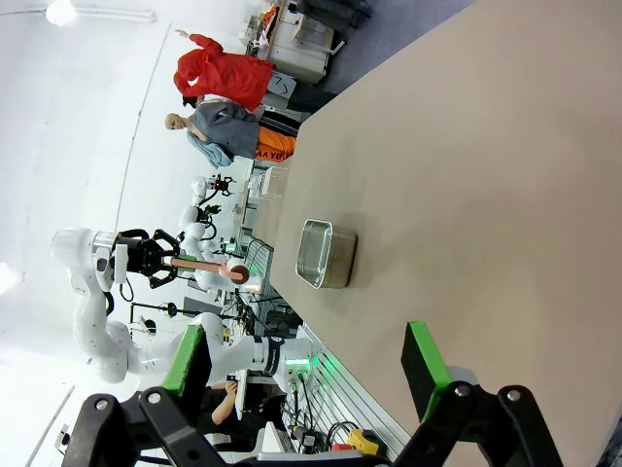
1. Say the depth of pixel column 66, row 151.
About 140.9 inches from the camera.
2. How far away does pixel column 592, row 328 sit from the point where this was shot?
Roughly 8.2 inches.
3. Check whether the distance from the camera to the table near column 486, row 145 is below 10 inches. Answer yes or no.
no
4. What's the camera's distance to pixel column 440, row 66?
Maybe 18.5 inches.
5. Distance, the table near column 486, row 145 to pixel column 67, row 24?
I get 210.8 inches.
